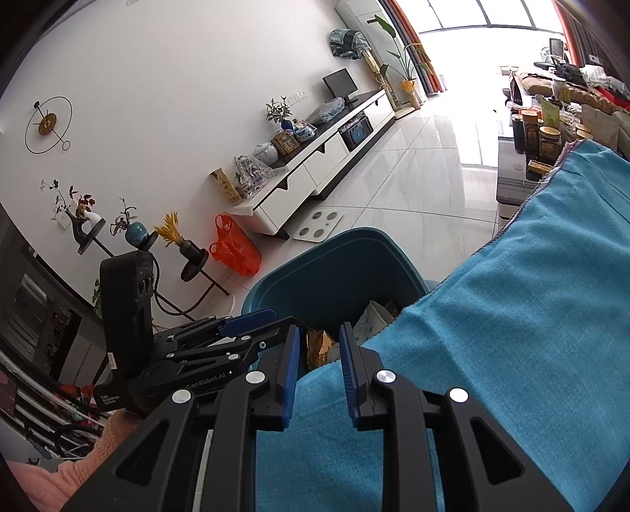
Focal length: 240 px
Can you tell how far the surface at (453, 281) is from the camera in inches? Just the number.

5.2

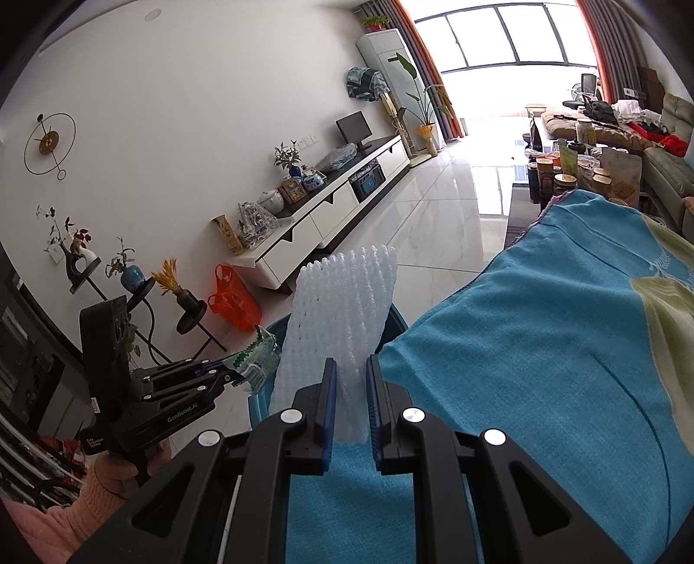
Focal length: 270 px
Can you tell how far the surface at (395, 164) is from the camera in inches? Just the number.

92.8

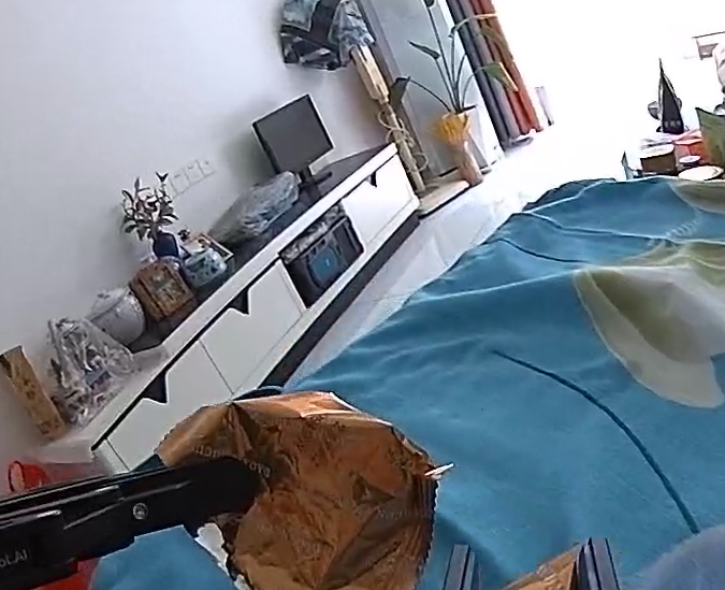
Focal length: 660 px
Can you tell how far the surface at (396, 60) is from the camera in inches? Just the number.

134.1

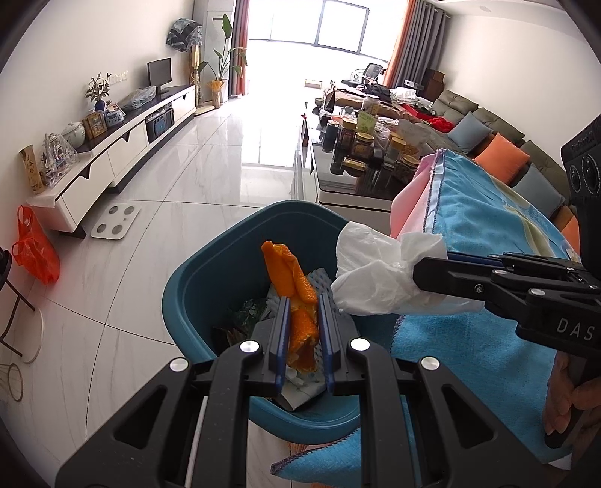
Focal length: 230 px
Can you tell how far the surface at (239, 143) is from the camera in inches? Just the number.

72.0

